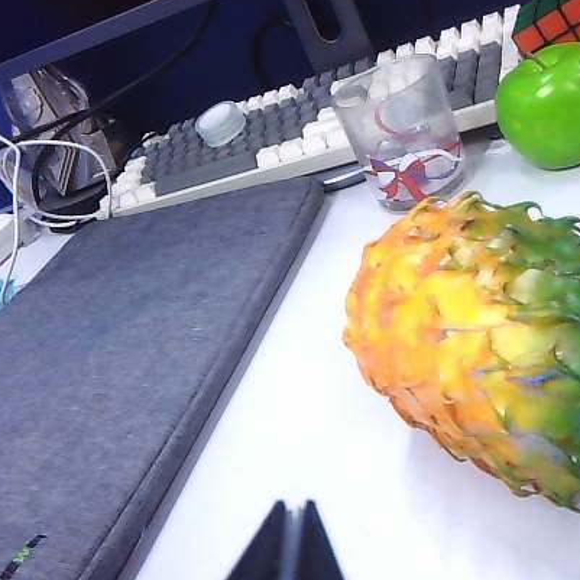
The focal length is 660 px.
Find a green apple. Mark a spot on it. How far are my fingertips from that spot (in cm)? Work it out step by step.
Where the fingertips would meet: pixel (293, 512), depth ≈ 9.6 cm
Green apple: pixel (560, 104), depth ≈ 40.5 cm
Forward = object depth - fingertip depth = 40.5 - 9.6 = 30.9 cm
Right of the fingertips ≈ 13.5 cm
Down from the fingertips ≈ -13.0 cm
Total distance = √(forward² + right² + down²) = √(30.9² + 13.5² + (-13.0)²) = 36.1 cm
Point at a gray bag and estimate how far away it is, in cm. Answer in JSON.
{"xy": [74, 375], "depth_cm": 42.4}
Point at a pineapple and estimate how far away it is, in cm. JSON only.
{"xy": [506, 347], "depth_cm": 20.5}
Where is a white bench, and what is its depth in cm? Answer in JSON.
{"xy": [320, 492], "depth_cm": 29.9}
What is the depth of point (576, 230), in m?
0.24
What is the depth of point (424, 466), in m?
0.29
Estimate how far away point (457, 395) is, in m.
0.22
